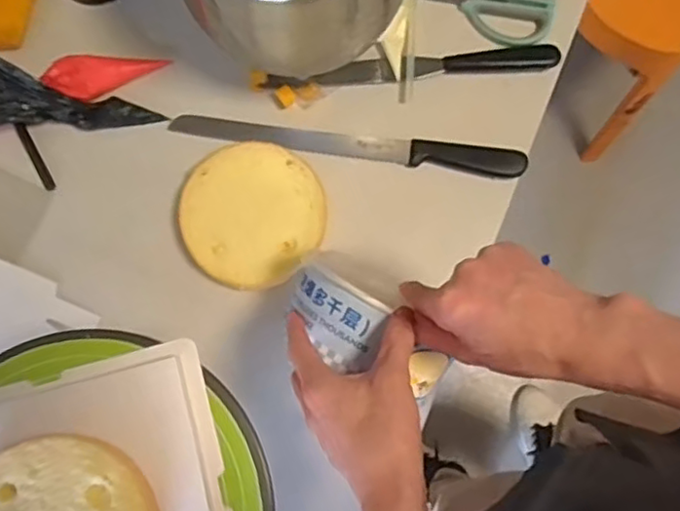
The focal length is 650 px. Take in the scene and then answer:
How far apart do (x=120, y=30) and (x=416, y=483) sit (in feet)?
1.96

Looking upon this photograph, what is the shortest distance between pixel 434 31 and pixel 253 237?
304 millimetres

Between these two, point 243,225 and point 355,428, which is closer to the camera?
point 355,428

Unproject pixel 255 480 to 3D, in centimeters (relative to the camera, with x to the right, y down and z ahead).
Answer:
(-6.5, 17.4, 50.4)

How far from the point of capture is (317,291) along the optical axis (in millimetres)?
523

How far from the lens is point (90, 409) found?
0.50 meters

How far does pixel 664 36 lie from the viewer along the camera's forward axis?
1.12 m

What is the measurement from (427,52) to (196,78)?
0.833 ft

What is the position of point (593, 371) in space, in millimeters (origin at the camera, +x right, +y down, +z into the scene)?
(151, 69, 388)

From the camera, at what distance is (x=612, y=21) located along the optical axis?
1.17 metres

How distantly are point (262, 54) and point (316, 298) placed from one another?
0.25 meters

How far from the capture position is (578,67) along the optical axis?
57.66 inches

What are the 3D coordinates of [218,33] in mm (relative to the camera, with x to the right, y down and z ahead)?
(-112, -204, 601)

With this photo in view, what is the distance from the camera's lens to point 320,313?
0.51 m

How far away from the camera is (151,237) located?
68.5 centimetres

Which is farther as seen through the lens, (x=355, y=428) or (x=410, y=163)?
(x=410, y=163)

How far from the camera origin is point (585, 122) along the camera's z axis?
60.17 inches

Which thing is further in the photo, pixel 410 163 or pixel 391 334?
pixel 410 163

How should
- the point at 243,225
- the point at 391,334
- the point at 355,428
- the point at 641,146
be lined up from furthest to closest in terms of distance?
the point at 641,146 > the point at 243,225 > the point at 391,334 > the point at 355,428

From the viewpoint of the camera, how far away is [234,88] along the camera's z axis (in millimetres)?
696

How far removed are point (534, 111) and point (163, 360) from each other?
44.9 cm

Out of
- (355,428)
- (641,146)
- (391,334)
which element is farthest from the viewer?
(641,146)

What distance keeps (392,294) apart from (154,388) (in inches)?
7.77
